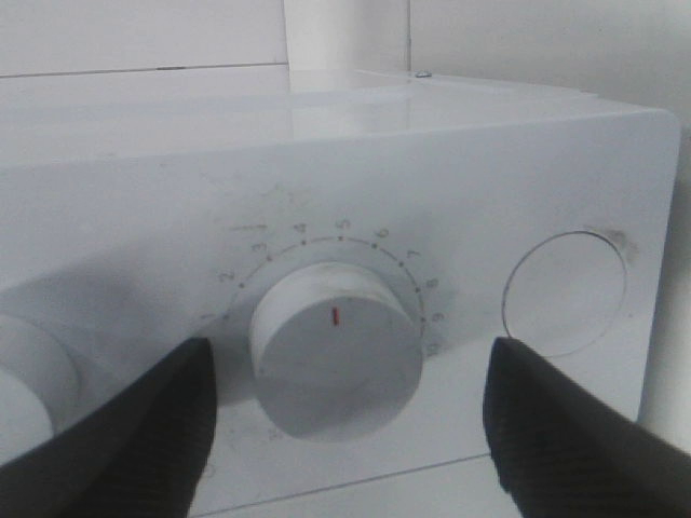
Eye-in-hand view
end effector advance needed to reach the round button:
1 in
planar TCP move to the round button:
right 2 in and up 0 in
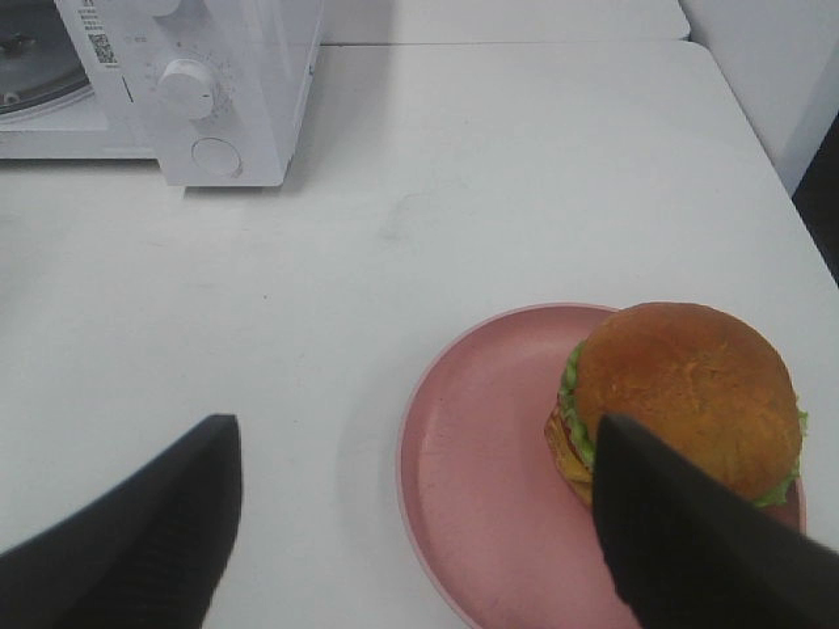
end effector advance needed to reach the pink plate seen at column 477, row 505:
7 in
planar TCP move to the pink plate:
right 1 in and down 6 in
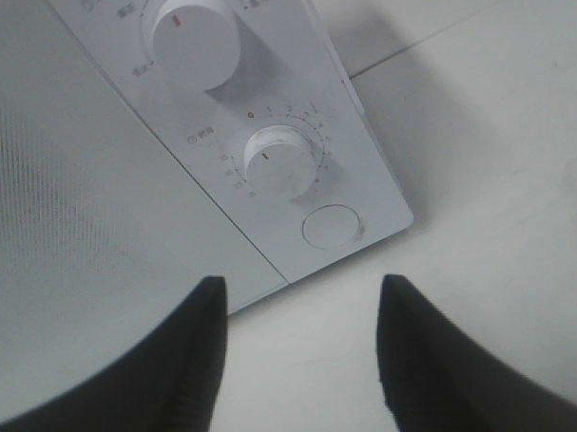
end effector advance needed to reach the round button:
6 in
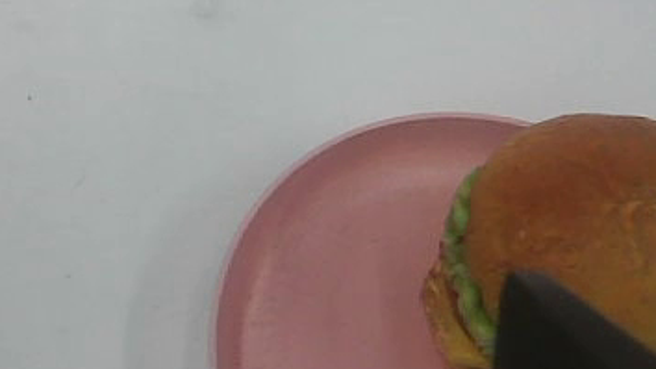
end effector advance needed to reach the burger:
6 in
